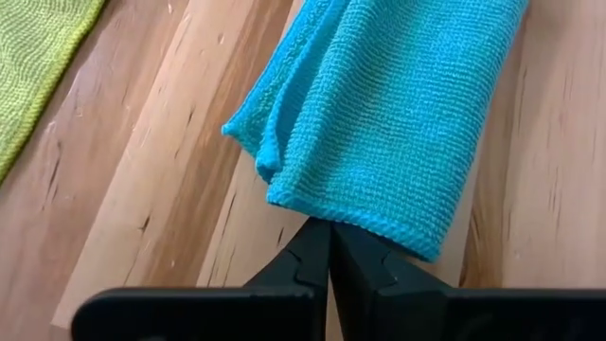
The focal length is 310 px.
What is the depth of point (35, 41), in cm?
11.5
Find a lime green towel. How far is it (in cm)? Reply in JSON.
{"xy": [44, 25], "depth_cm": 11.7}
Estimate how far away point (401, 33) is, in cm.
10.7
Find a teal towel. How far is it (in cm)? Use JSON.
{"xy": [356, 123], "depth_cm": 10.1}
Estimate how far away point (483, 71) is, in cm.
10.1
